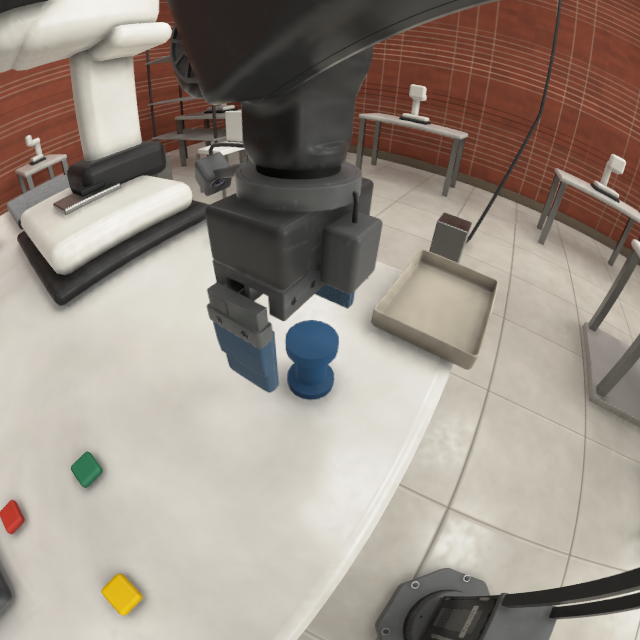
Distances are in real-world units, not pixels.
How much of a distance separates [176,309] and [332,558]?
15.82 inches

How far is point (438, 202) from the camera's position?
296.2 centimetres

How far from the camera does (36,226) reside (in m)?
0.500

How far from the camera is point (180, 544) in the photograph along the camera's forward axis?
0.728ft

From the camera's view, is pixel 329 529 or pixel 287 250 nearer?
pixel 287 250

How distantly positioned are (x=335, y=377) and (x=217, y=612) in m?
0.293

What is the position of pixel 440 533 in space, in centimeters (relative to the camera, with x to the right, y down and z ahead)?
(40.7, 72.0, 83.9)

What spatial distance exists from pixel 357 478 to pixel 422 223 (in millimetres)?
2582

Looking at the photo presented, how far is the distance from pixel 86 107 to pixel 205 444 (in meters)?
0.812

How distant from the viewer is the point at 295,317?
45.5 cm

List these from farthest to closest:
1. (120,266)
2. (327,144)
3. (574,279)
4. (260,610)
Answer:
1. (574,279)
2. (120,266)
3. (260,610)
4. (327,144)

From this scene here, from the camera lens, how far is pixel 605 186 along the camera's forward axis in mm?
1940

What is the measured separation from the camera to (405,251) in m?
2.136

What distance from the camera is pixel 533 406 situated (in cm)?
121.1

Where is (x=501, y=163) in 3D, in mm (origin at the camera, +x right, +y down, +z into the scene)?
(2347, -2024, 3256)

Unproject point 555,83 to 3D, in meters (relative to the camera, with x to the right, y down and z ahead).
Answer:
(2.777, -2.789, 2.209)

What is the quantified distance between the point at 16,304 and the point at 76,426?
40.9cm

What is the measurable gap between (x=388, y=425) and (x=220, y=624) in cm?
27.1

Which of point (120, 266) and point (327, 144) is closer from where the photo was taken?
point (327, 144)

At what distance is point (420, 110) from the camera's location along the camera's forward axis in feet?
11.232

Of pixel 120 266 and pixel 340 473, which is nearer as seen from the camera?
pixel 340 473

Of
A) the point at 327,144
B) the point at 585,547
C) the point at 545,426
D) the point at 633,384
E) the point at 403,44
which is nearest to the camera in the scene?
the point at 327,144

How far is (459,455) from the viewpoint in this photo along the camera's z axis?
1.058 metres
